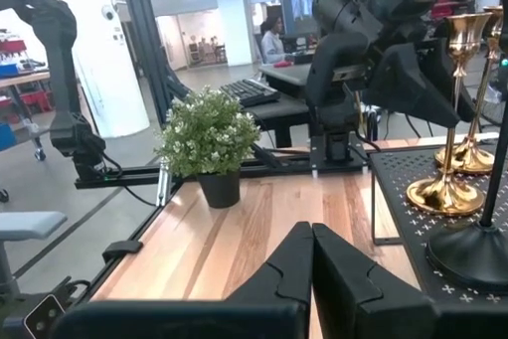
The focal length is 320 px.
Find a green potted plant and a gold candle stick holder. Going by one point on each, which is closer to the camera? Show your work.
Green potted plant: pixel (211, 135), depth ≈ 53.7 cm
Gold candle stick holder: pixel (442, 195), depth ≈ 29.9 cm
Comparison: 29.9 < 53.7
Answer: gold candle stick holder
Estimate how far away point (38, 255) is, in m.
2.011
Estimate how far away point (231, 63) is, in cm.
477.6
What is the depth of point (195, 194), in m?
0.707
